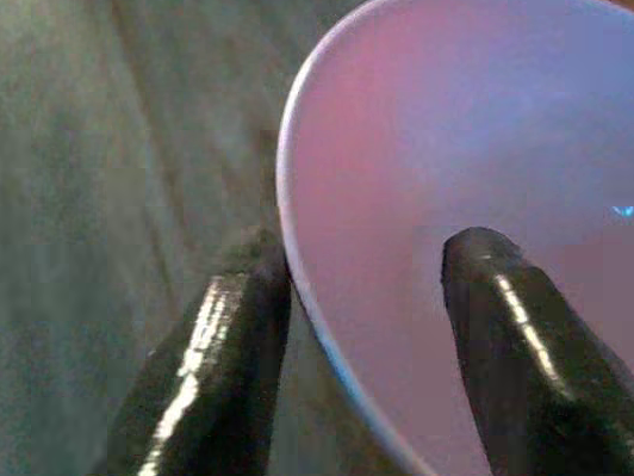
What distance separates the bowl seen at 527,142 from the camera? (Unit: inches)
About 6.0 inches.

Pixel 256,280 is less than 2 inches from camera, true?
No.

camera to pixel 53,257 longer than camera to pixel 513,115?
No.

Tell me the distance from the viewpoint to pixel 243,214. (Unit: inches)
About 5.4 inches.

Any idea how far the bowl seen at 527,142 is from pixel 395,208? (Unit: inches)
About 2.2 inches.

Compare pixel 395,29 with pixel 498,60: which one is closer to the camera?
Pixel 395,29.

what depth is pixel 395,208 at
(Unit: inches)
About 5.2 inches.

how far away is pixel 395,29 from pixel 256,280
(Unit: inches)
About 3.1 inches.

